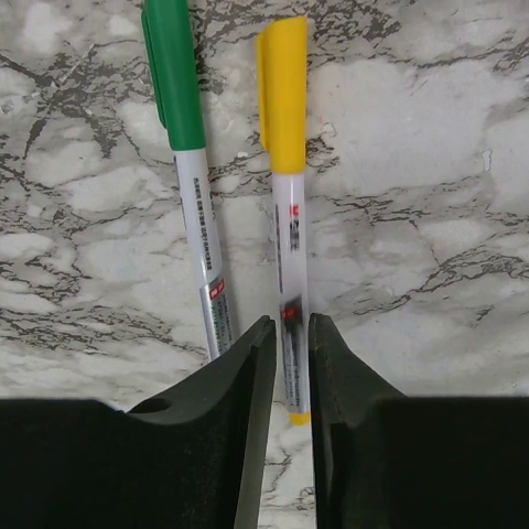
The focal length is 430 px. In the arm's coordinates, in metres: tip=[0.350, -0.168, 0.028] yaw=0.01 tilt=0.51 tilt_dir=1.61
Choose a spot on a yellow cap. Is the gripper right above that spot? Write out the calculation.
Yellow cap: at (282, 41)
Spot straight below the gripper: (291, 323)
Offset right in the picture ≈ 0.000 m
Offset up in the picture ≈ 0.086 m
Picture right, in the arm's axes = (cos(yaw), sin(yaw)) = (cos(0.01), sin(0.01)) = (1.000, 0.010)
Picture up, in the arm's axes = (-sin(yaw), cos(yaw)) = (-0.010, 1.000)
Move = offset right × picture right + offset up × picture up = 0.000 × (1.000, 0.010) + 0.086 × (-0.010, 1.000) = (-0.001, 0.086) m
Target = tip + move = (0.350, -0.168) + (-0.001, 0.086) = (0.349, -0.082) m
Length of the move = √((-0.001)² + 0.086²) = 0.086 m
Lined up (within 0.02 m)? 0.086 ≥ 0.02, so no
